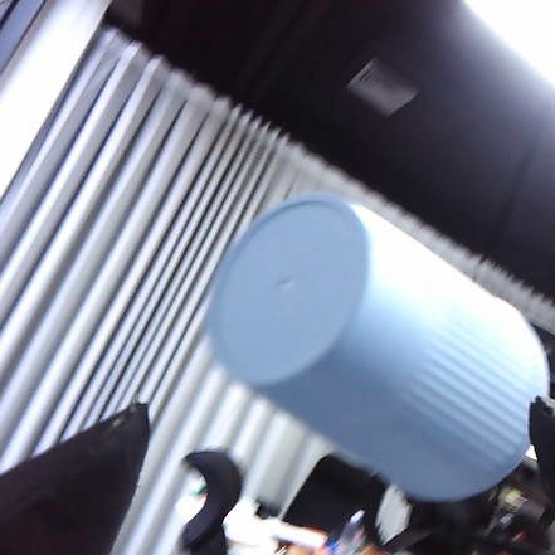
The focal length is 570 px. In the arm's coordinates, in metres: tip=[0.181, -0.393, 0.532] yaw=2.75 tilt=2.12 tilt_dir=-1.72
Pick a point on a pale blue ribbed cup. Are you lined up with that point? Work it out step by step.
Pale blue ribbed cup: pixel (358, 351)
Going straight down, the gripper lands at: (340, 418)
Error right in the image ~ -0.001 m
Error up in the image ~ 0.003 m
Image right, in the arm's axes = (cos(yaw), sin(yaw)) = (cos(2.75), sin(2.75)) = (-0.924, 0.382)
Image up, in the arm's axes = (-sin(yaw), cos(yaw)) = (-0.382, -0.924)
Move = error right * image right + error up * image up = -0.001 * (-0.924, 0.382) + 0.003 * (-0.382, -0.924) = (0.000, -0.003) m
Goal = tip + move = (0.181, -0.393) + (0.000, -0.003) = (0.181, -0.396) m
Distance to move = sqrt(0.000**2 + (-0.003)**2) = 0.003 m
Lined up (within 0.02 m)? 0.003 < 0.02, so yes
